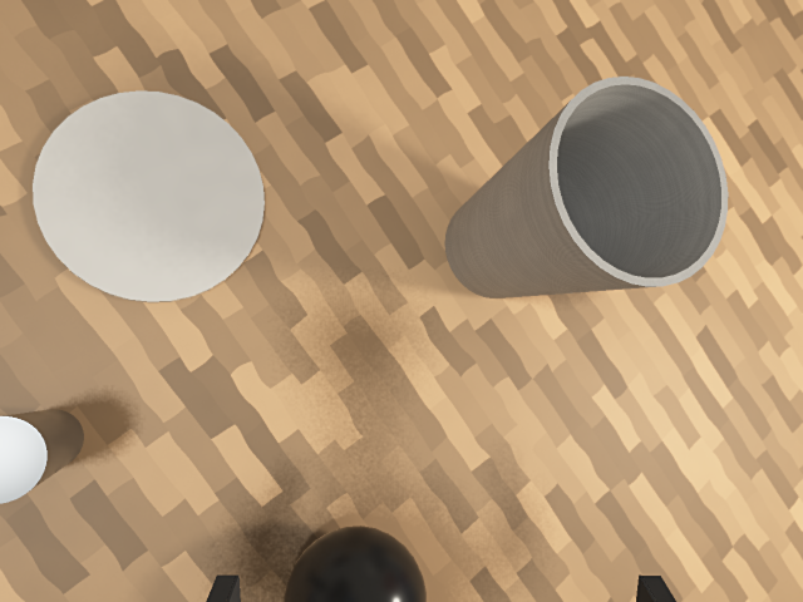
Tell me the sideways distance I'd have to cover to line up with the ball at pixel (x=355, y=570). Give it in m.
Maybe 0.025 m left.
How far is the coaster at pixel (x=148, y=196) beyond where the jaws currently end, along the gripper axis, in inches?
Still 6.2 in.
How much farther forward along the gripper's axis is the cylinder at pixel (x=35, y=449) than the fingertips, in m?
I'd say 0.045 m.
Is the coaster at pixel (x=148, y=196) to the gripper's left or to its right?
The answer is left.
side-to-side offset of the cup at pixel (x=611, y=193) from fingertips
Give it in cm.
8.5 cm right or so.
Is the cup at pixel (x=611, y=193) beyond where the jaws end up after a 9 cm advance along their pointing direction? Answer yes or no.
yes
